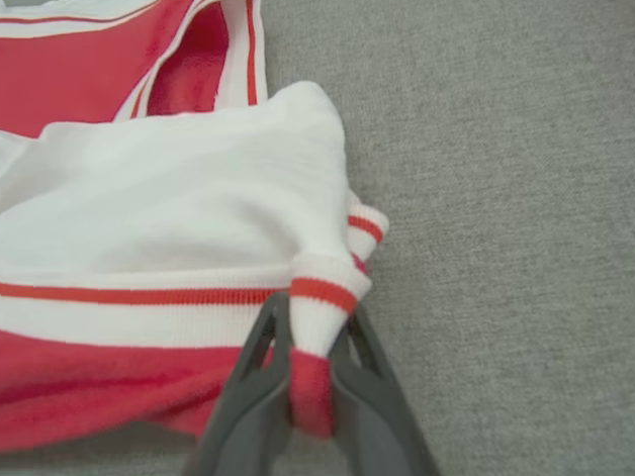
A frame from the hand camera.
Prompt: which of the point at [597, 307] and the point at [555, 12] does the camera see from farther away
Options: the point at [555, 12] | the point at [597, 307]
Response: the point at [555, 12]

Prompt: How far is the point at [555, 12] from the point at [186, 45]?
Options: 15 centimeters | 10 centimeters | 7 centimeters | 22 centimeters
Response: 15 centimeters

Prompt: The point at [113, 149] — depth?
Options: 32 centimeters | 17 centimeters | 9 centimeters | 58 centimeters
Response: 17 centimeters

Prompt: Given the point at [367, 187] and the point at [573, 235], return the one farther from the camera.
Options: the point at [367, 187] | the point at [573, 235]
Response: the point at [367, 187]

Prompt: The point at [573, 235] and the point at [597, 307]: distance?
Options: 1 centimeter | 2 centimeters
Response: 2 centimeters

